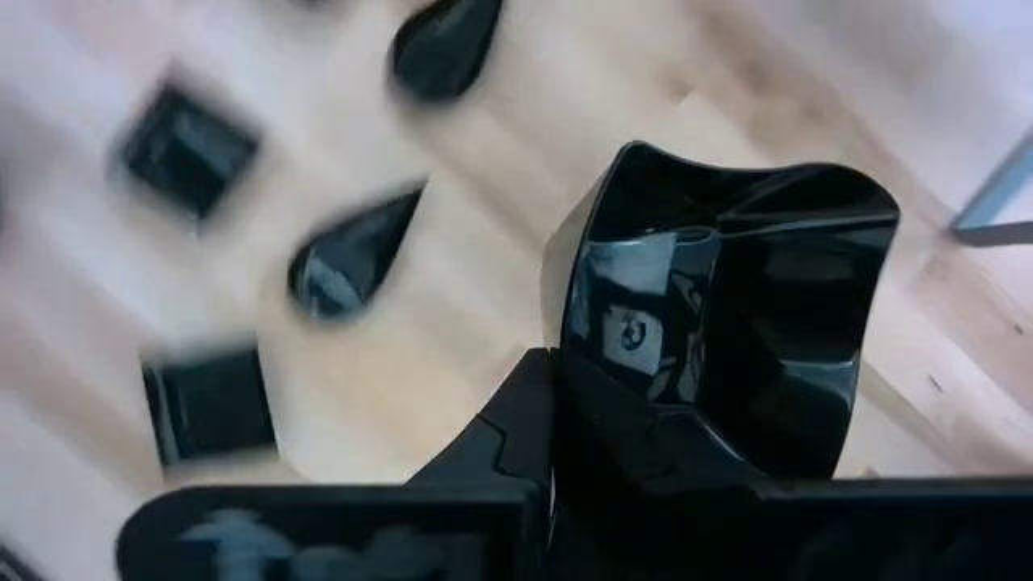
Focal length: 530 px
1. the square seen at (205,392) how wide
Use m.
approximately 0.064 meters
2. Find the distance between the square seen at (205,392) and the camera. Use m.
approximately 0.289 meters
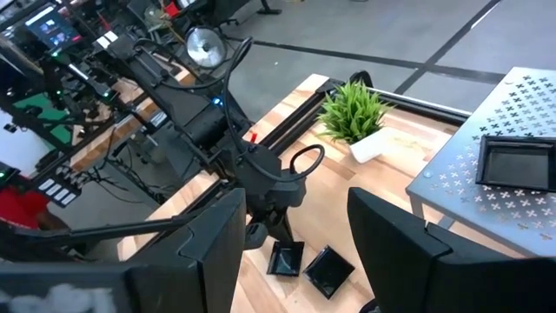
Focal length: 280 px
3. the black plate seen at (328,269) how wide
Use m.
approximately 0.058 meters
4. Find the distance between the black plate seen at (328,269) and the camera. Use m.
approximately 0.454 meters
